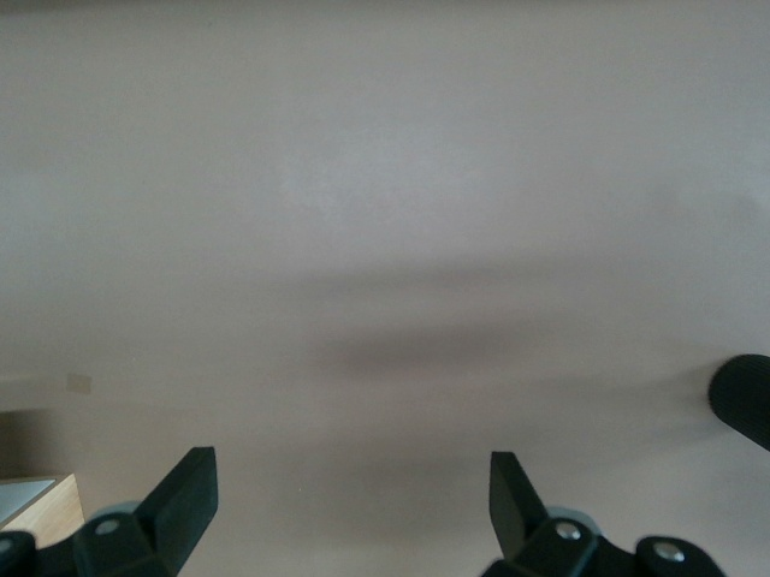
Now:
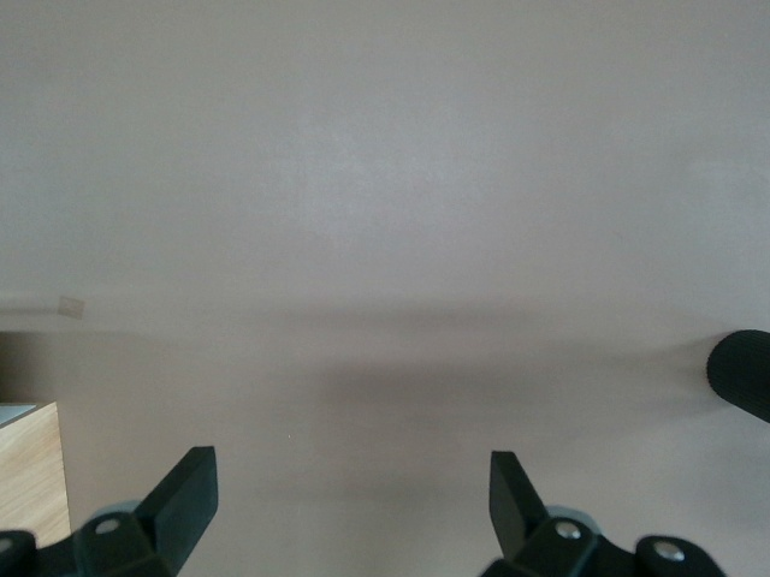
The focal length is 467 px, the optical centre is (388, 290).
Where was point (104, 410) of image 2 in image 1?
[120, 477]
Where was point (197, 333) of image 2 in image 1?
[203, 398]
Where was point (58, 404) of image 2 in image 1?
[76, 475]
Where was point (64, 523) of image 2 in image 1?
out of view
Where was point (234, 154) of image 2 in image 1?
[221, 223]
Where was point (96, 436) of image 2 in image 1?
[116, 502]
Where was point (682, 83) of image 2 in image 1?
[665, 114]
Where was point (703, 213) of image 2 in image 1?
[694, 242]
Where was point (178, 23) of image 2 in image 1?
[154, 100]
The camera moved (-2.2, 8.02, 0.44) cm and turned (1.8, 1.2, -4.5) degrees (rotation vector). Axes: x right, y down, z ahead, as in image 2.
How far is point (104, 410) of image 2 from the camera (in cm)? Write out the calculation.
Match in image 1: (120, 477)
Lens distortion: small
With the camera's turn undone = (120, 477) rotated by (-1.8, -1.2, 4.5) degrees = (88, 474)
Disparity in y = 474 - 410 = 64 px
Pixels from centre = 474 - 290 = 184 px
Depth = (focal length × move down - pixels from centre × move ahead) / disparity = (467 × 8.02 - 184 × 0.44) / 64 = (3745.34 - 80.96) / 64 = 3664.38 / 64 = 57.3 cm
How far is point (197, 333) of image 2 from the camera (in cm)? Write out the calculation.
Match in image 1: (203, 398)
Lens distortion: small
With the camera's turn undone = (203, 398) rotated by (-1.8, -1.2, 4.5) degrees = (182, 399)
Disparity in y = 399 - 333 = 66 px
Pixels from centre = 399 - 290 = 109 px
Depth = (focal length × move down - pixels from centre × move ahead) / disparity = (467 × 8.02 - 109 × 0.44) / 66 = (3745.34 - 47.96) / 66 = 3697.38 / 66 = 56.0 cm
